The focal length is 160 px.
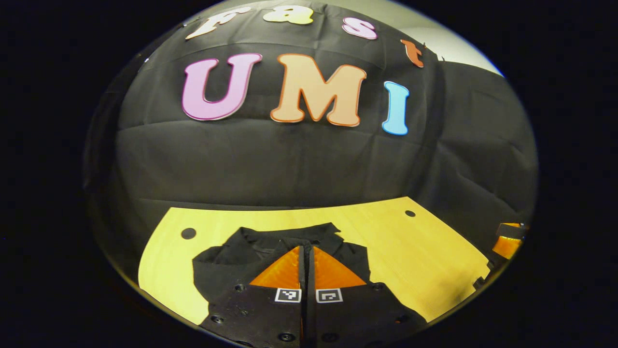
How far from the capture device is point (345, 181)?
1.976 feet

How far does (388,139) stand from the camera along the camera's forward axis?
573 millimetres

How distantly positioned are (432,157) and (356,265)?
31.57 inches

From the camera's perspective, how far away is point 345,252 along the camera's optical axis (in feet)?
1.054

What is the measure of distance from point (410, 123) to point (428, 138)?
20.8 cm

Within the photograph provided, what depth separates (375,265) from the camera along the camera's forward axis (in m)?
0.288

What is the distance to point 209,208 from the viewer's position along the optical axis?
486 mm

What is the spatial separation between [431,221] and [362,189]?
36.4cm

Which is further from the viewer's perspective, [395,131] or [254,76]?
[395,131]

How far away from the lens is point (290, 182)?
1.828 ft

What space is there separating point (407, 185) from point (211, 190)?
0.934m

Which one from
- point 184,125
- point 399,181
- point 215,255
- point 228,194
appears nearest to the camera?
point 215,255

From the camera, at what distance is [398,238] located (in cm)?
38.1

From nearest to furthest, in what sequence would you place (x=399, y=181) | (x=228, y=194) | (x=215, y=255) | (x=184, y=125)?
(x=215, y=255) → (x=184, y=125) → (x=228, y=194) → (x=399, y=181)

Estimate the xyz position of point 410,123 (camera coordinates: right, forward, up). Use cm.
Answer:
(48.9, 57.5, 28.4)

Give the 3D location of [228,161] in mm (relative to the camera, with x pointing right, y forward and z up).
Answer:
(-272, 467, 56)

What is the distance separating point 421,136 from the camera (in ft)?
2.063

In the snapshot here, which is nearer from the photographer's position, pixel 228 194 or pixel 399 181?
pixel 228 194

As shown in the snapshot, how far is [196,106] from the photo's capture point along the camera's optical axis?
1.185 ft

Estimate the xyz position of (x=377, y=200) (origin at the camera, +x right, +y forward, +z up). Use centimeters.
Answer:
(33.4, 67.6, -13.8)

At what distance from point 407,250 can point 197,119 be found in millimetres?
806

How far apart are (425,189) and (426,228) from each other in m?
0.395

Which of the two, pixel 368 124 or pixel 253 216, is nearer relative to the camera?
pixel 253 216
